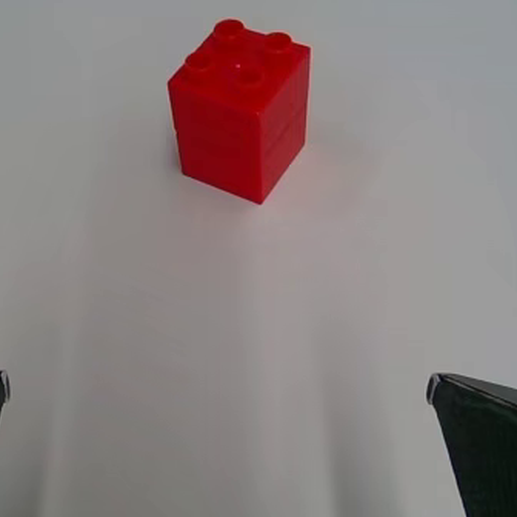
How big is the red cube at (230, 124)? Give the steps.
Physical span ≈ 4.8 cm
Edge pixels: (207, 184), (267, 34)
Apparent span = √((267 - 207)² + (184 - 34)²) = 162 px
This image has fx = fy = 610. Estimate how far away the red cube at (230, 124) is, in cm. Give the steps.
Depth = focal length × physical span / apparent span = 610 × 4.8 / 162 = 18.1 cm
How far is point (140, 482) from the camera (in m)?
0.158
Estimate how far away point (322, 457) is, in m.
0.155
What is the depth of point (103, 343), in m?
0.180
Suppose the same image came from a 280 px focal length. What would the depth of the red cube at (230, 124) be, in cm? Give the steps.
Depth = focal length × physical span / apparent span = 280 × 4.8 / 162 = 8.3 cm
